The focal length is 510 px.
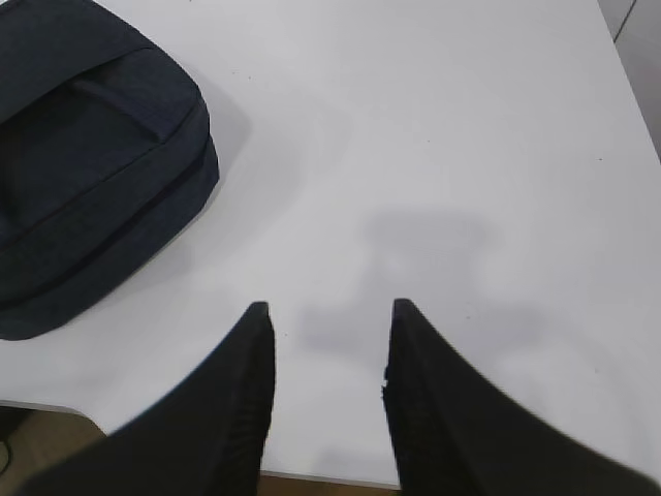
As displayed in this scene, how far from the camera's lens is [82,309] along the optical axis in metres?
0.385

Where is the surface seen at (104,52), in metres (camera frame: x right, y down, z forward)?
(-0.169, -0.131, 0.378)

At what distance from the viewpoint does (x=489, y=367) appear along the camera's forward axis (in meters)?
0.376

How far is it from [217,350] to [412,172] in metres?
0.408

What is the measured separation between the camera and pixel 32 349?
14.83 inches

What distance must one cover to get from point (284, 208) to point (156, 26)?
311 millimetres

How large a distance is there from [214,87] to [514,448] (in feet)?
1.752

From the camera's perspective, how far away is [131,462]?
62 millimetres

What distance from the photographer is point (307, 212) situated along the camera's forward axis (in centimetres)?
45.3

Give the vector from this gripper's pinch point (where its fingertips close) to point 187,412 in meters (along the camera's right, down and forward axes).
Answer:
(-0.020, 0.001, -0.047)

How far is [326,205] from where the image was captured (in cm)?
45.8

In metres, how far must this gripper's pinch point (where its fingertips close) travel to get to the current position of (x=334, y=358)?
0.265

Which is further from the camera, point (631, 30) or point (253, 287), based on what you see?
point (631, 30)

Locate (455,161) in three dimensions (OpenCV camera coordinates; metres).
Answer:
(0.119, -0.066, 0.492)

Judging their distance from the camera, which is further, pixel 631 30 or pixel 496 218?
pixel 631 30

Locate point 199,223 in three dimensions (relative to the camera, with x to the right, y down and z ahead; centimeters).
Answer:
(-11.6, -0.5, 44.3)

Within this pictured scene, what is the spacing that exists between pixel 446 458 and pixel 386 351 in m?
0.319

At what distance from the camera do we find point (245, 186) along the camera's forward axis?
468mm

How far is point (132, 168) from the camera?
1.126 feet

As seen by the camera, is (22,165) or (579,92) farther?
(579,92)

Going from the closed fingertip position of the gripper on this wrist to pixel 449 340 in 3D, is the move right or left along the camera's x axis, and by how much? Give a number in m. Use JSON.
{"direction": "right", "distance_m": 0.090}

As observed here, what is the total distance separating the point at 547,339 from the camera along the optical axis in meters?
0.390

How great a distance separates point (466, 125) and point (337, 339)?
0.269m

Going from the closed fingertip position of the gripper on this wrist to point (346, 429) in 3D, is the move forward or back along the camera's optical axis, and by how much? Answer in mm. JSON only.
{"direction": "forward", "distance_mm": 227}

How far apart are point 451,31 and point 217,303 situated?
0.433 m
